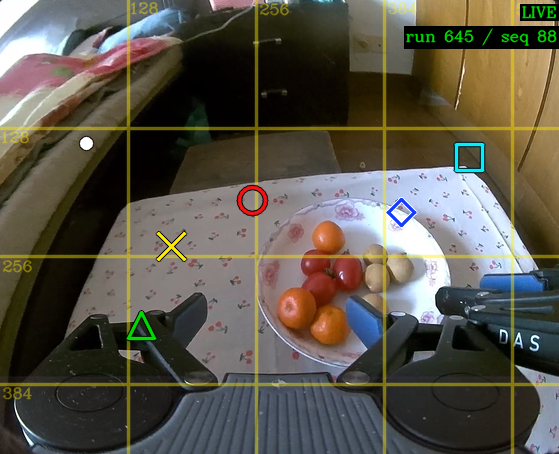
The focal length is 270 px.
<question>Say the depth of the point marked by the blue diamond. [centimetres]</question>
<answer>27.1 centimetres</answer>
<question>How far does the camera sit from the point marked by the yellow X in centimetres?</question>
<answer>32.1 centimetres</answer>
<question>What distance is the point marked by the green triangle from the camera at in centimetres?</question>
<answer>8.4 centimetres</answer>
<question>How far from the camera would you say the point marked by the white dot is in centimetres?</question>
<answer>32.8 centimetres</answer>
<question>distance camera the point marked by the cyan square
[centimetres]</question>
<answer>82.1 centimetres</answer>
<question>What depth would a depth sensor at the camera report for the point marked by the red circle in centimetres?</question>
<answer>35.8 centimetres</answer>
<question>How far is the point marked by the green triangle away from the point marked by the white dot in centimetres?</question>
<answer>39.2 centimetres</answer>
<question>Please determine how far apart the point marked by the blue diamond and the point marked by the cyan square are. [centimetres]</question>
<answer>85.6 centimetres</answer>
